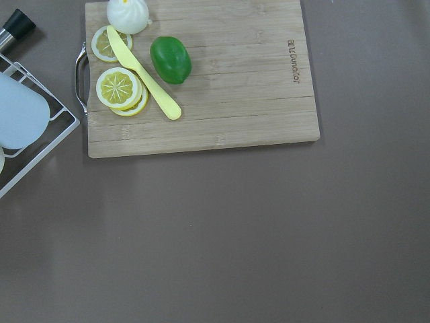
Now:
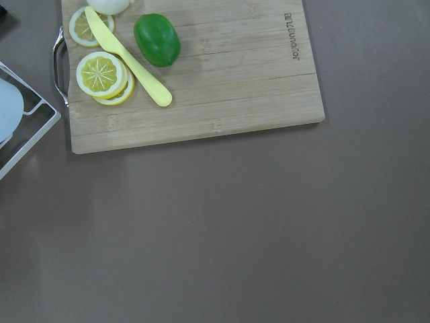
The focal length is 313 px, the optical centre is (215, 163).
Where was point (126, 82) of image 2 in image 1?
[141, 96]
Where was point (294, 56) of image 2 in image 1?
[295, 80]
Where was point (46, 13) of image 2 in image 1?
[71, 29]
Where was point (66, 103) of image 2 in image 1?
[85, 111]
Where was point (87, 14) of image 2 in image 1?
[108, 32]
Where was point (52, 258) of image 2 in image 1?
[65, 251]
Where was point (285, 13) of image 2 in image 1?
[289, 40]
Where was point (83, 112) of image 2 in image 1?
[100, 121]
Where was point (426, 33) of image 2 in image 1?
[418, 64]
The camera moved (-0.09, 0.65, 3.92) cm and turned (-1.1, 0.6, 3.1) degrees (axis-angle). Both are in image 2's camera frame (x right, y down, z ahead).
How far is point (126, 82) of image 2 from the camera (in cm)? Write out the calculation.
In image 1: (141, 96)
Lens distortion: small
With the camera's turn undone = (141, 96) rotated by (1.1, -0.6, -3.1) degrees = (134, 94)
Parallax in y = 94 - 82 = 12 px
Pixels from centre = 94 - 163 = -69 px
Depth = (focal length * move down - pixels from centre * move ahead) / parallax = (313 * 0.65 - (-69) * 3.92) / 12 = (203.45 - (-270.48)) / 12 = 473.93 / 12 = 39.5 cm
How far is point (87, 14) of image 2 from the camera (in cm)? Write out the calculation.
In image 1: (108, 32)
Lens distortion: small
With the camera's turn undone = (108, 32) rotated by (1.1, -0.6, -3.1) degrees = (96, 31)
Parallax in y = 31 - 14 = 17 px
Pixels from centre = 31 - 163 = -132 px
Depth = (focal length * move down - pixels from centre * move ahead) / parallax = (313 * 0.65 - (-132) * 3.92) / 17 = (203.45 - (-517.44)) / 17 = 720.89 / 17 = 42.4 cm
